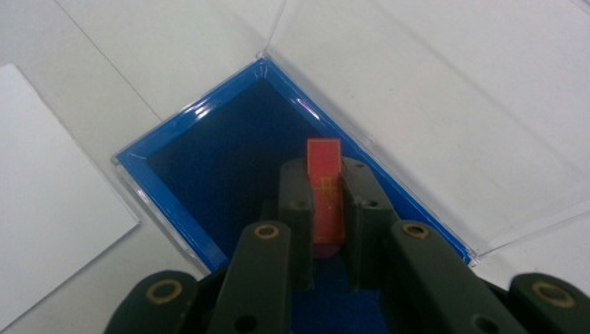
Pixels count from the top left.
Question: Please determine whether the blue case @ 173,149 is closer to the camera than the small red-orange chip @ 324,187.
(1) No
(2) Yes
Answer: (1) No

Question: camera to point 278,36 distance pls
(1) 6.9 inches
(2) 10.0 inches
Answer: (1) 6.9 inches

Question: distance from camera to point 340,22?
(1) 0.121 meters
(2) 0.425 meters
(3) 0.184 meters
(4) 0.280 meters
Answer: (3) 0.184 meters

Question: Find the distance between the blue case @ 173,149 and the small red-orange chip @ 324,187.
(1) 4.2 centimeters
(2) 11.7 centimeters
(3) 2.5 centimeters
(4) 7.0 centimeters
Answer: (4) 7.0 centimeters

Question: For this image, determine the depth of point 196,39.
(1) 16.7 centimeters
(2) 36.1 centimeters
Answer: (1) 16.7 centimeters

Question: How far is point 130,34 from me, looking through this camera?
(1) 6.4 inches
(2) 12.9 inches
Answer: (1) 6.4 inches

